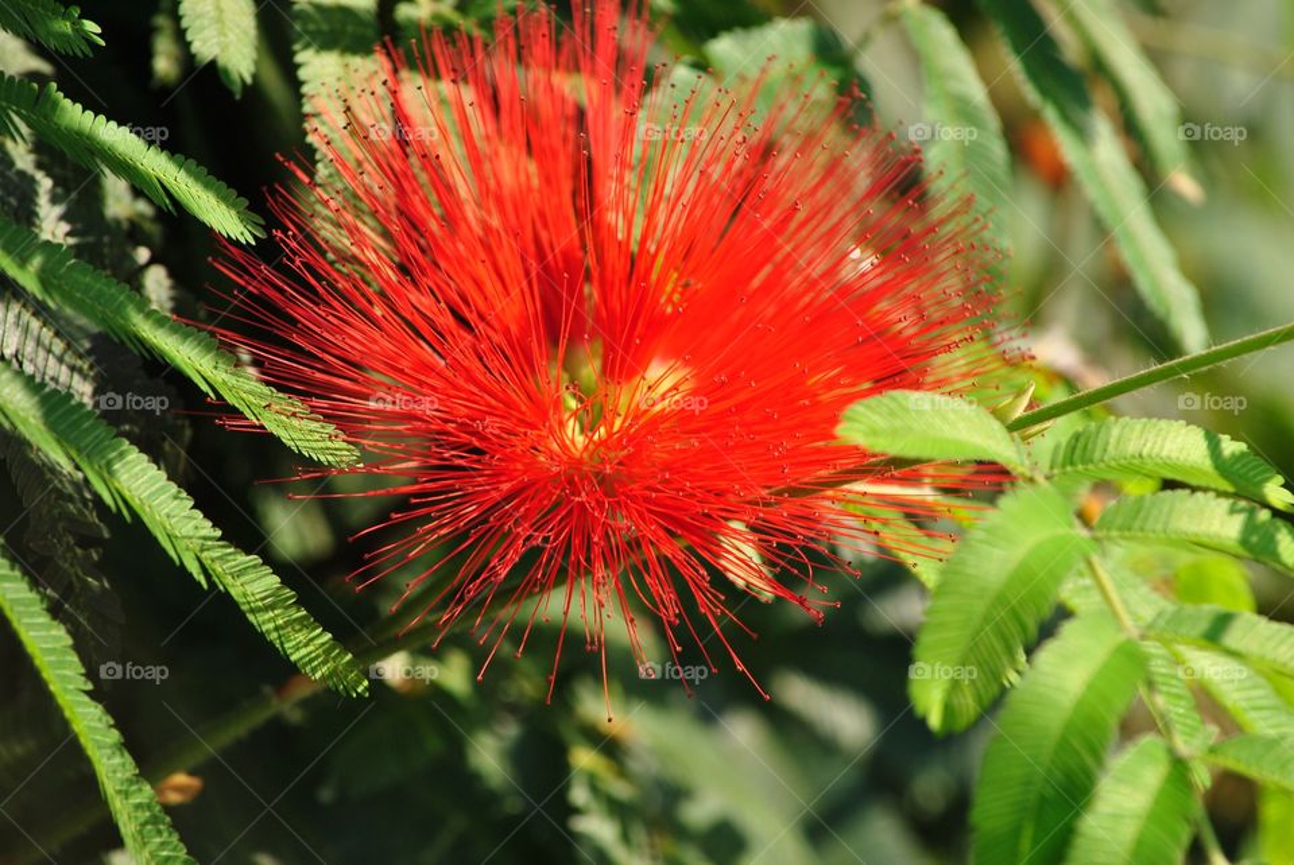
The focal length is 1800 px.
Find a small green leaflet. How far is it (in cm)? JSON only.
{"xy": [992, 605], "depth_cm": 16.4}
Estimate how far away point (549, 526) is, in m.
0.214
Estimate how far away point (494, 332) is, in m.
0.216
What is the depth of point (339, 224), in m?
0.213
